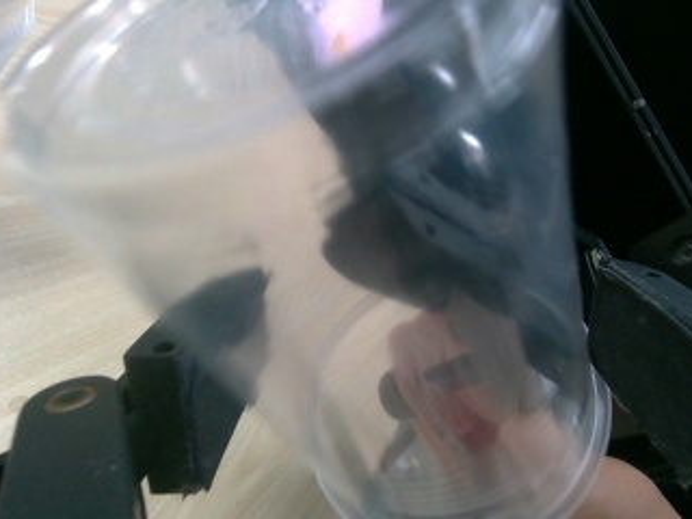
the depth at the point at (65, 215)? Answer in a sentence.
The distance from the camera to the point at (65, 215) is 224 mm.
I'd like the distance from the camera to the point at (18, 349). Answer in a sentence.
The picture puts the point at (18, 349) at a depth of 182 mm.
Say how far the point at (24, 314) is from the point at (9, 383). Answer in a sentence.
The distance from the point at (24, 314) to the point at (9, 383) is 28 mm.
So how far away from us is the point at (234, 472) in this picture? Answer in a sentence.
Seen from the camera, the point at (234, 472) lies at a depth of 229 mm.
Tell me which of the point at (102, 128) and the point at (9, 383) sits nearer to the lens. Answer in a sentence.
Measured from the camera, the closer of the point at (102, 128) and the point at (9, 383) is the point at (9, 383).
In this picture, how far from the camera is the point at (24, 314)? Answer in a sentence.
The z-distance from the camera to the point at (24, 314) is 190 mm.
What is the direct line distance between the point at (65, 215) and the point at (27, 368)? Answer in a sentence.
The straight-line distance between the point at (65, 215) and the point at (27, 368) is 75 mm.
